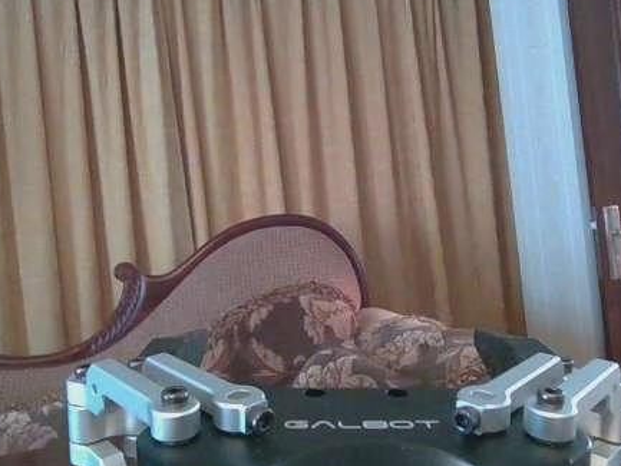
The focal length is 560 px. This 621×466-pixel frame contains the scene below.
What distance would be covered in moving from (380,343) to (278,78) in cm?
142.5

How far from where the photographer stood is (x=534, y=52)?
2.04 m

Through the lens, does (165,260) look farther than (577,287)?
Yes

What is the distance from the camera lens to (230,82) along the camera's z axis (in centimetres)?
247.8

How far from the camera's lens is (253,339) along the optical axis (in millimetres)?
1635

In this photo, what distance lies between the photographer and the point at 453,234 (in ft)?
8.90

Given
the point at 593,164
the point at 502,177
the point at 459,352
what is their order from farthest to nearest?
1. the point at 502,177
2. the point at 593,164
3. the point at 459,352

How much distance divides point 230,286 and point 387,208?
103.2 centimetres

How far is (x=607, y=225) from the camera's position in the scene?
5.832 feet

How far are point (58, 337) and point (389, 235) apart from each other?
1.48 metres

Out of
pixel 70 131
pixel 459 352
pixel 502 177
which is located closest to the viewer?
pixel 459 352

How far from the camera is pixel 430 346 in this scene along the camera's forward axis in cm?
134.0

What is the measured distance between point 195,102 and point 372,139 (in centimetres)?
81.5

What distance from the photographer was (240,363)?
1617 millimetres

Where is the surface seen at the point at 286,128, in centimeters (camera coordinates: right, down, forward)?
(-10.9, -47.4, 251.8)

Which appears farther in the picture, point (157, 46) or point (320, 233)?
point (157, 46)

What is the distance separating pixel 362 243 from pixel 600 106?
1155mm

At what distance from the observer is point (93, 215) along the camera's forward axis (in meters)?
2.31

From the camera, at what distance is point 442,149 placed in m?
2.70

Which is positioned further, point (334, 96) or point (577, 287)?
point (334, 96)

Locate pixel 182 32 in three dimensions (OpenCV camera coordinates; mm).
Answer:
(-554, -874, 2402)

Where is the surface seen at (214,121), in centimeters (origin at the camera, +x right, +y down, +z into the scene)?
(-41.9, -49.1, 244.1)

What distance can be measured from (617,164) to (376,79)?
3.863ft
